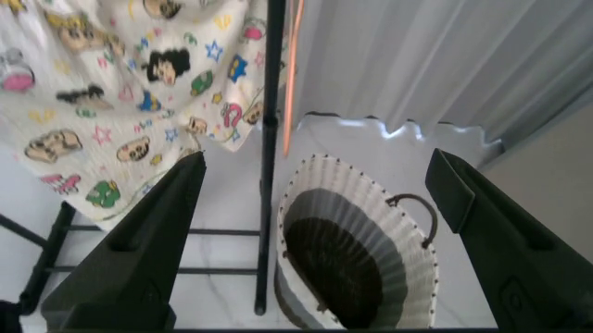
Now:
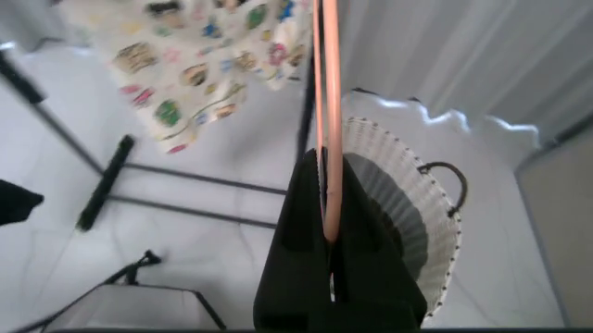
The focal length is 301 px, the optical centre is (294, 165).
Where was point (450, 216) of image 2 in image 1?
[425, 248]
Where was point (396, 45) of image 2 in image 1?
[346, 68]
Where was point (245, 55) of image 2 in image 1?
[193, 122]
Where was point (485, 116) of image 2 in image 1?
[437, 123]
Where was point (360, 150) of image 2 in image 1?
[326, 184]
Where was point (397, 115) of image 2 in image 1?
[356, 134]
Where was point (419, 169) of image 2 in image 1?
[387, 202]
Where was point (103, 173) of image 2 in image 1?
[43, 246]
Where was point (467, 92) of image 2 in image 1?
[418, 105]
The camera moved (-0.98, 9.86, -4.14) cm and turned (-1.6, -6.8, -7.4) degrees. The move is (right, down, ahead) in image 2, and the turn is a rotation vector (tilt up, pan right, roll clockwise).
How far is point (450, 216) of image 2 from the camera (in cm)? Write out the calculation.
Match in image 1: (425, 248)
Lens distortion: small
Corrected for the turn = (425, 248) rotated by (1.6, 6.8, 7.4) degrees = (456, 263)
Shift in y = 263 − 216 = 47 px
Pixels from centre = 263 − 165 = 98 px
Depth = (focal length × move down − pixels from centre × move ahead) / shift = (301 × 9.86 − 98 × (-4.14)) / 47 = (2967.86 − (-405.72)) / 47 = 3373.58 / 47 = 71.8 cm
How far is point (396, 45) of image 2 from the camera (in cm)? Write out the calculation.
Match in image 1: (346, 68)
Lens distortion: small
Corrected for the turn = (346, 68) rotated by (1.6, 6.8, 7.4) degrees = (398, 66)
Shift in y = 66 − 45 = 21 px
Pixels from centre = 66 − 165 = -99 px
Depth = (focal length × move down − pixels from centre × move ahead) / shift = (301 × 9.86 − (-99) × (-4.14)) / 21 = (2967.86 − 409.86) / 21 = 2558 / 21 = 121.8 cm
